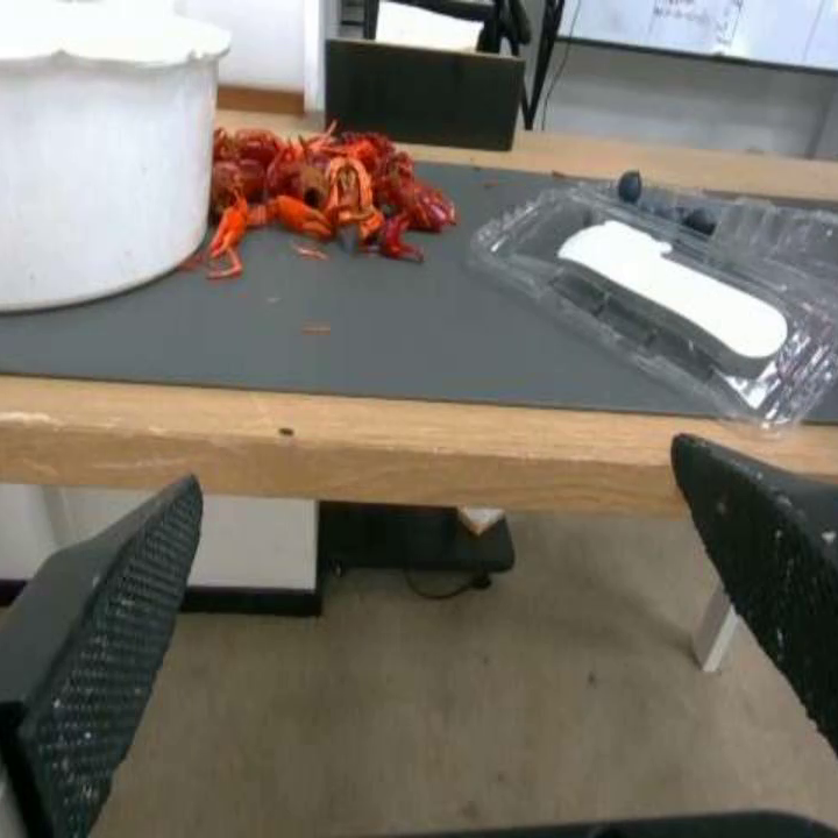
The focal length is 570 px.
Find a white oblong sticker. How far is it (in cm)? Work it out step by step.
Position in the image: (672, 285)
Edge pixels: (578, 232), (783, 343)
Span in pixels = sqrt((783 - 578)**2 + (343 - 232)**2) = 233 px
Real span ~ 12.2 cm
Depth = focal length * real span / span in pixels = 570 * 12.2 / 233 = 29.8 cm
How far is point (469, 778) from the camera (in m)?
0.972
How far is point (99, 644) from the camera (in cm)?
8.0
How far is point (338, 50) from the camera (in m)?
0.618
